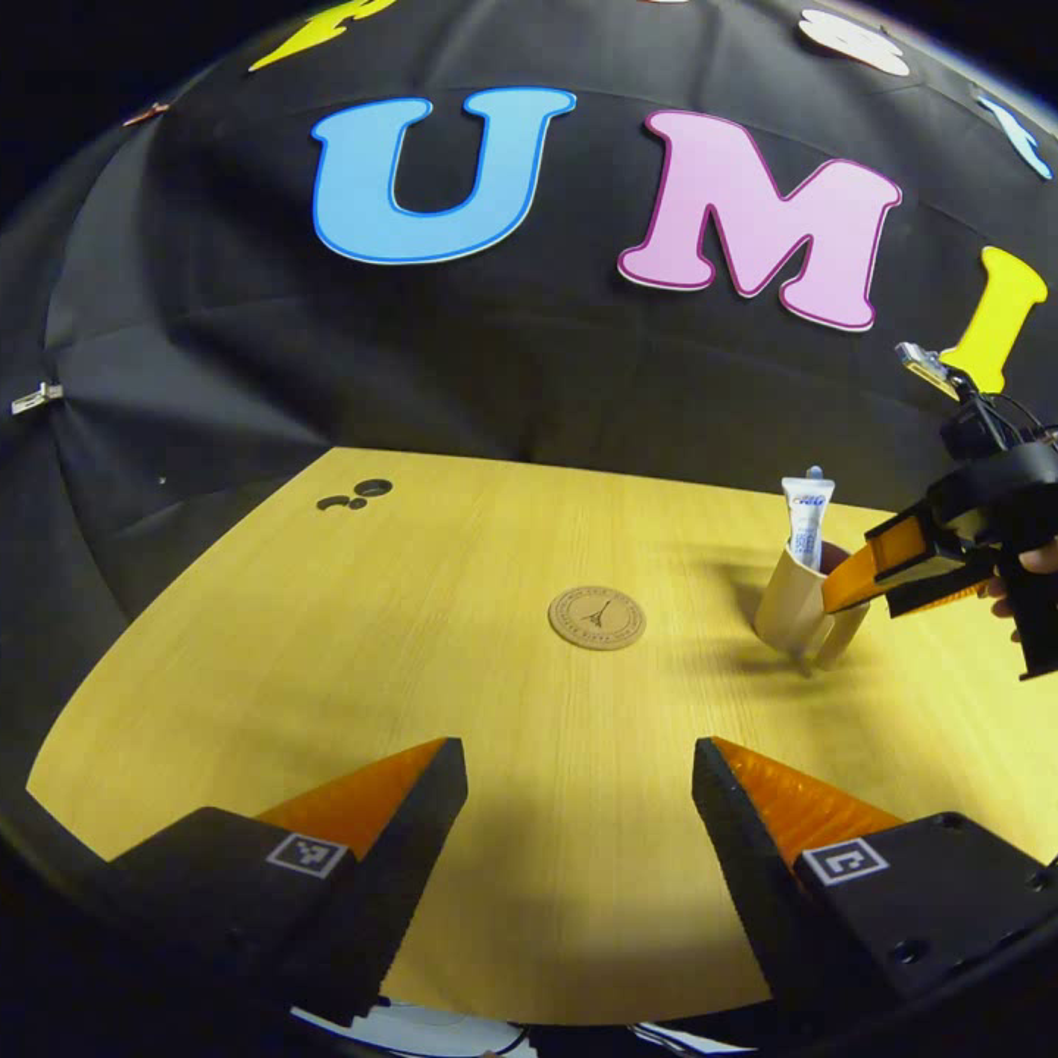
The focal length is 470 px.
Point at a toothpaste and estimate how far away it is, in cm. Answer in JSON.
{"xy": [807, 515], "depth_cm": 40.0}
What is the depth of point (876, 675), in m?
0.391
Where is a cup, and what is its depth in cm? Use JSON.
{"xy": [795, 603], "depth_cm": 39.4}
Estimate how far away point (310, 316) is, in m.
0.479
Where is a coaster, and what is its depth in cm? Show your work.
Pixel: (597, 617)
Edge pixels: (548, 617), (644, 617)
Span in the image = 644 - 548 = 96 px
Actual span: about 9.0 cm
Depth = focal length * actual span / span in the image = 470 * 9.0 / 96 = 44.1 cm
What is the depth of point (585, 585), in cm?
47.3
